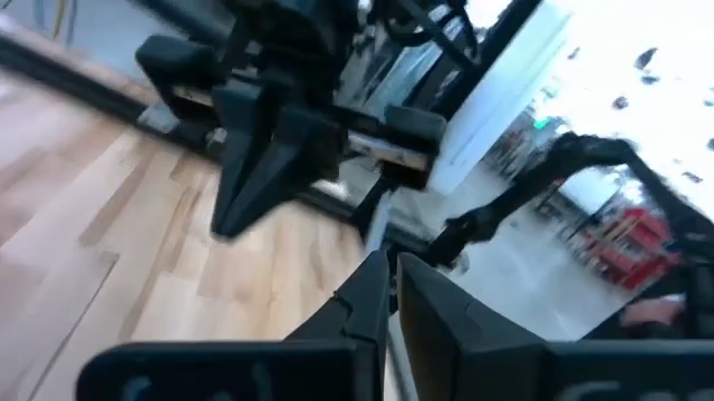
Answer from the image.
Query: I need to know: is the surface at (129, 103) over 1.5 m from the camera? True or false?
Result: false
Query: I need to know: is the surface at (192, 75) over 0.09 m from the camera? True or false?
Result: true
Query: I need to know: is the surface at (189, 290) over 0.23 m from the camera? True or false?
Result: true
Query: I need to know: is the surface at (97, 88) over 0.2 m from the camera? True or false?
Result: true
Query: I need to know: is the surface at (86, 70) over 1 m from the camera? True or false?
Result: false
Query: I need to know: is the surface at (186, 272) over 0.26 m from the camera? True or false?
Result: true
